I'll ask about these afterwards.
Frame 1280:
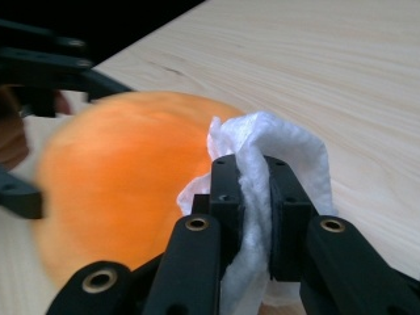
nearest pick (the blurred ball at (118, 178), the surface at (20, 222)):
the blurred ball at (118, 178)
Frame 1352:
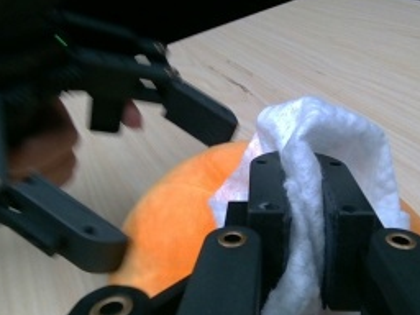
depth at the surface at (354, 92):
34 centimeters
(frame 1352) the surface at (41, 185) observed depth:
13 centimeters
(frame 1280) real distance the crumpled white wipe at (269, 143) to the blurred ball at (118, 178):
6 centimeters
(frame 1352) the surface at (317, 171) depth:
9 centimeters
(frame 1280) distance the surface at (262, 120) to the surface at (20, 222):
25 centimeters
